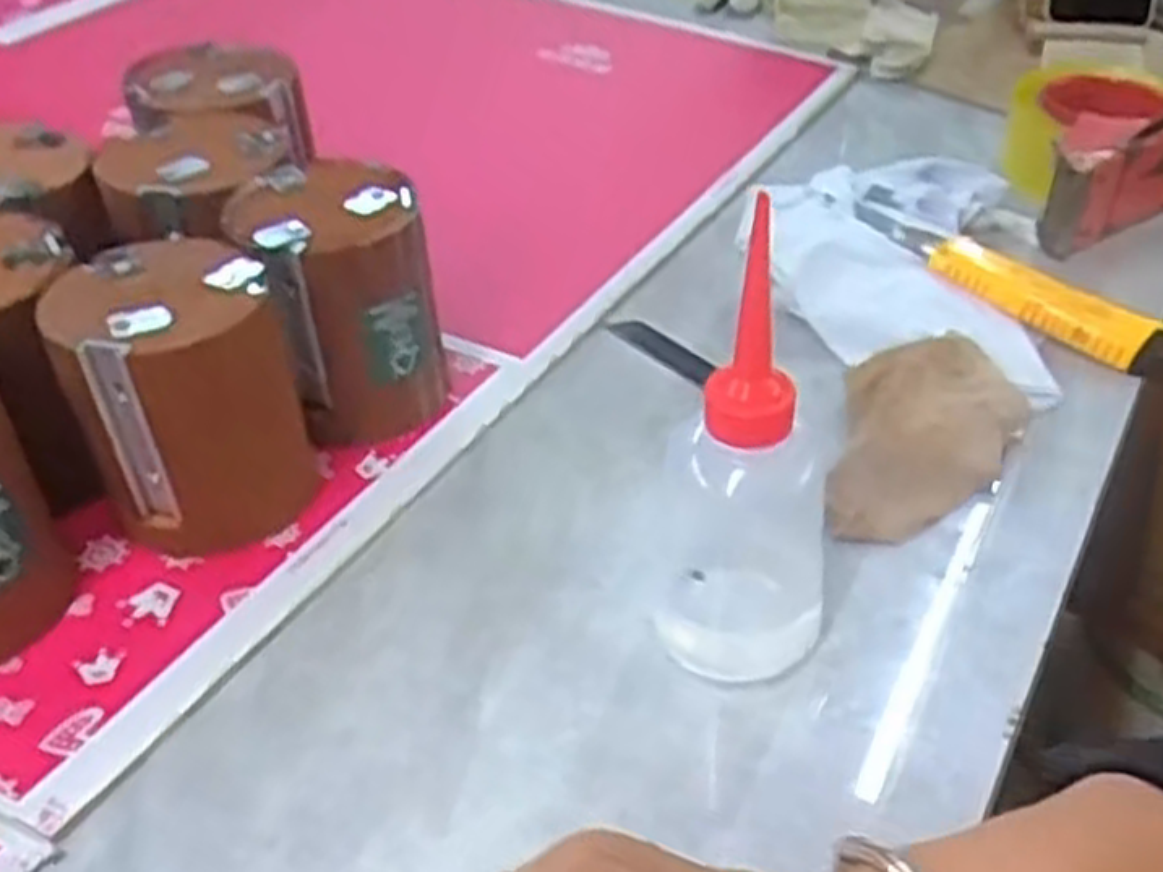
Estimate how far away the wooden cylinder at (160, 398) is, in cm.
47.1
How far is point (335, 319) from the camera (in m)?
0.49
